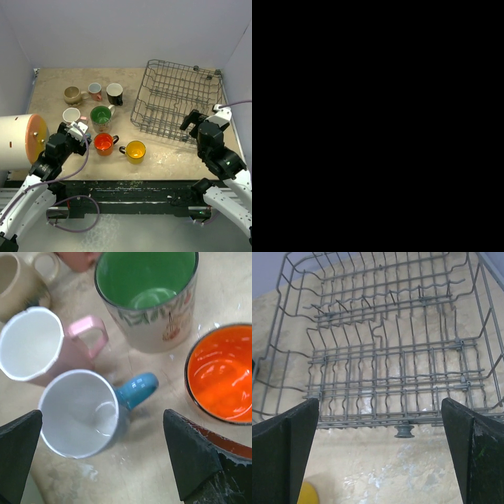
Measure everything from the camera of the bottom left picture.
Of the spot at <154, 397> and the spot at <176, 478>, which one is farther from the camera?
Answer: spot at <154, 397>
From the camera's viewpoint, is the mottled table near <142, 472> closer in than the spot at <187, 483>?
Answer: No
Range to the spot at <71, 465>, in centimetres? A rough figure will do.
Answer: 28
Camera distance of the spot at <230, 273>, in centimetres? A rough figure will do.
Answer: 29
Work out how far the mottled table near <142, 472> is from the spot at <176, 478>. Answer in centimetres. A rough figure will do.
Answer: 15
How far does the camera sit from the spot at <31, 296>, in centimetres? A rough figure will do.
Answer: 29
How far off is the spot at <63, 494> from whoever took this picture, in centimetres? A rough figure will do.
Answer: 27
